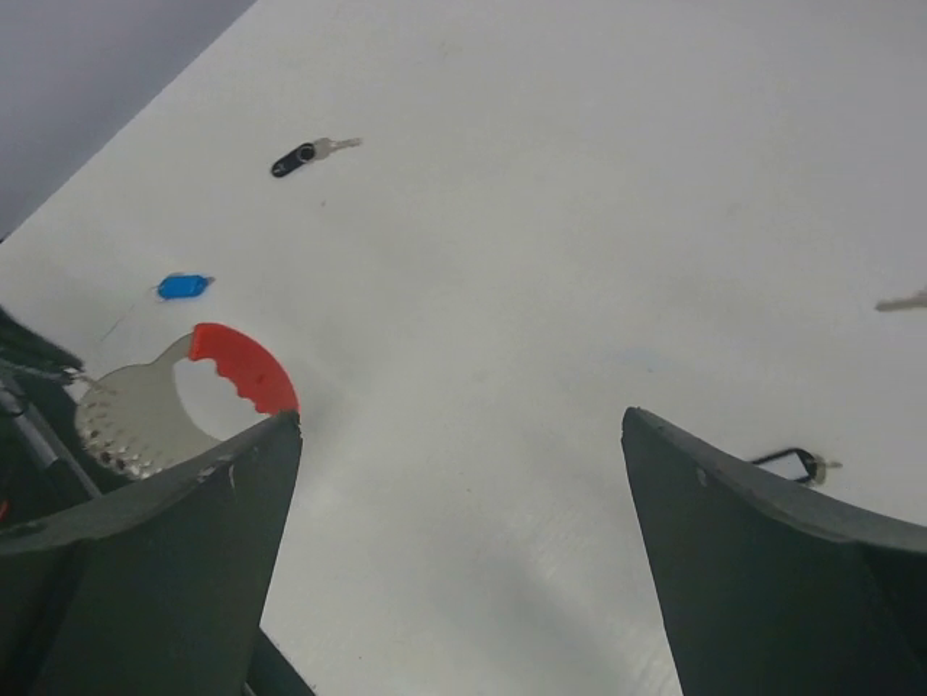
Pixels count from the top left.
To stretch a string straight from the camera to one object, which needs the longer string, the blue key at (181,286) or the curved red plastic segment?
The blue key.

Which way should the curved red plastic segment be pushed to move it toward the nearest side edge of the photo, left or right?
Left.

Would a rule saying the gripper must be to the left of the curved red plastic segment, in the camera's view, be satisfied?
No.

